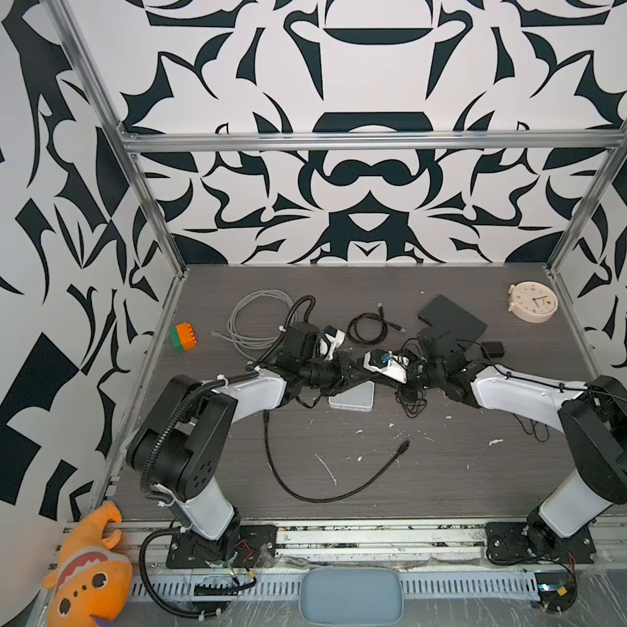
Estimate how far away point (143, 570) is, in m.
0.690
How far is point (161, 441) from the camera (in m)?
0.422
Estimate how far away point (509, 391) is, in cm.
59.3
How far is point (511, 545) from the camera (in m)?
0.746
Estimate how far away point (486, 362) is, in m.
0.695
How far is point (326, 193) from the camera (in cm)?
109.4
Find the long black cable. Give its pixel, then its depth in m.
(266, 412), 0.923 m
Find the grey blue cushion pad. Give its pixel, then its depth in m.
(329, 596), 0.680 m
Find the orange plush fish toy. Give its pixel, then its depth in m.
(90, 585), 0.633 m
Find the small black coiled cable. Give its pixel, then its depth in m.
(370, 328), 1.096 m
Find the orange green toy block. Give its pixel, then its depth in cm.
(182, 336), 105.2 cm
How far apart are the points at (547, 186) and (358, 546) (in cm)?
100.5
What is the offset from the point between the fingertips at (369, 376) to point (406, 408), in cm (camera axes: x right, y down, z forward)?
9.1, 8.4, 4.7
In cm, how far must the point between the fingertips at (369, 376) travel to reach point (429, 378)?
16.4
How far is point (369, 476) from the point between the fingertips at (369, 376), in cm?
21.0
